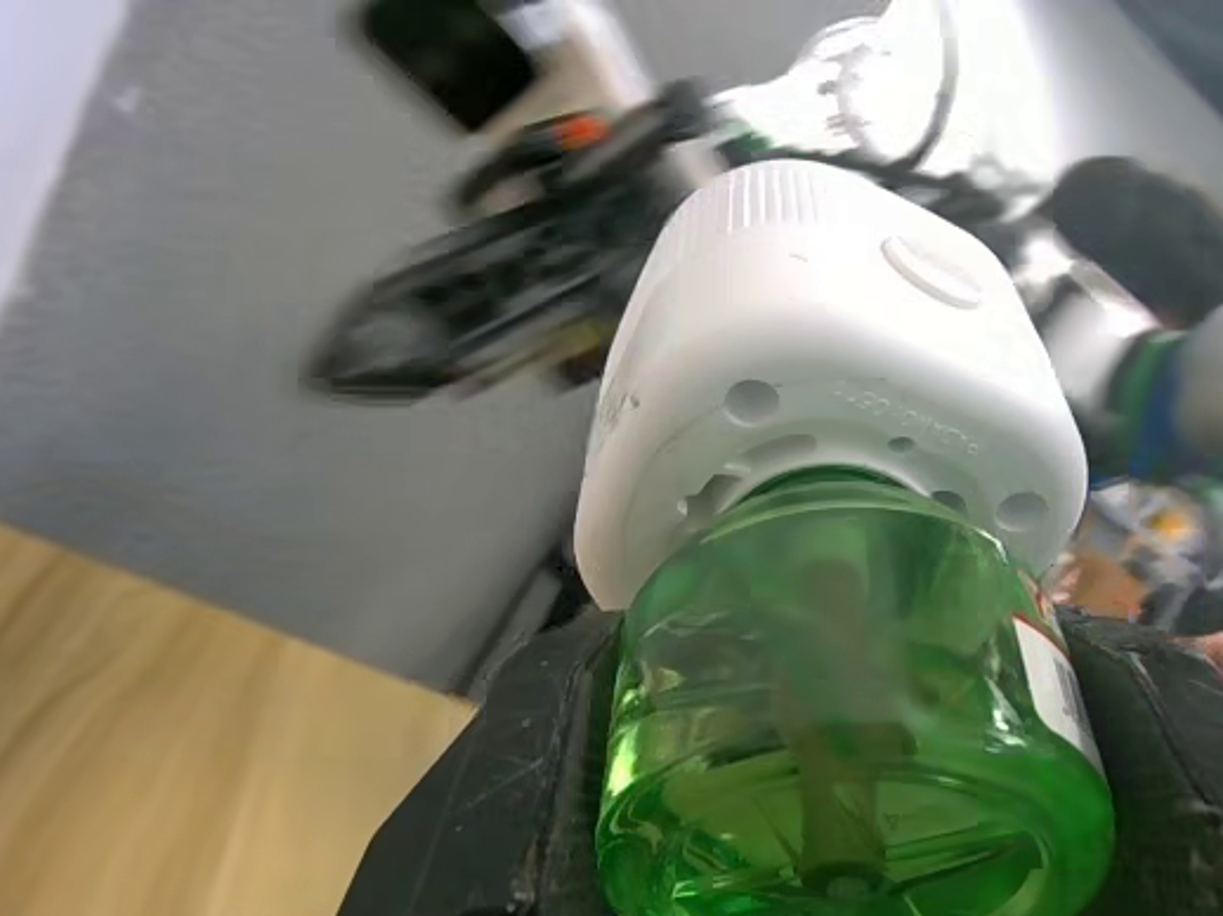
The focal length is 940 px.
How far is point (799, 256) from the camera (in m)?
0.096
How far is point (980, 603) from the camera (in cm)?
7.7
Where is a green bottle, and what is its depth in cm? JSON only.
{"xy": [858, 792], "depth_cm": 7.0}
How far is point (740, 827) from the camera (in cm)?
7.3
